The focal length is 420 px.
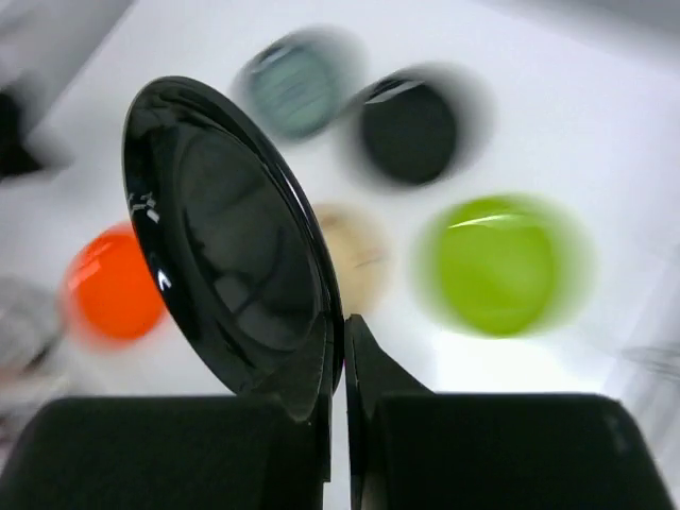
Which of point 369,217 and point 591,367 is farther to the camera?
point 369,217

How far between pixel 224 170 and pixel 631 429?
0.161 metres

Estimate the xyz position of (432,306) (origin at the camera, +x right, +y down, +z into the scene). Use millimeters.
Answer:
(91, 50, 447)

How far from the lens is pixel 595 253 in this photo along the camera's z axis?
1.394 feet

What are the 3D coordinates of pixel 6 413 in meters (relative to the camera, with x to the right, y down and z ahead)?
(-0.391, 0.176, 0.475)

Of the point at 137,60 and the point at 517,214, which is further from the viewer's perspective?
the point at 137,60

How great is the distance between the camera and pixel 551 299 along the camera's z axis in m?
0.419

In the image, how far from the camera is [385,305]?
1.500 ft

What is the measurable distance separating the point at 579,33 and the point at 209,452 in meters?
0.598

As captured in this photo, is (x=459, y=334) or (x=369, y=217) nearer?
(x=459, y=334)

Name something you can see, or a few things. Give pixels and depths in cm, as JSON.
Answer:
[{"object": "black plate", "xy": [228, 244], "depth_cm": 18.6}]

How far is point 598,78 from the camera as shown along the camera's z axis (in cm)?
46.4

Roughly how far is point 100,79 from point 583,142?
2.171 feet

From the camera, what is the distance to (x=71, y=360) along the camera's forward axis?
0.520 m

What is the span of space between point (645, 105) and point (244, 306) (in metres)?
0.486

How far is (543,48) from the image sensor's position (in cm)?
48.5

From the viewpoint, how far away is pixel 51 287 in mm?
551

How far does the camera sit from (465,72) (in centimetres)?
49.9
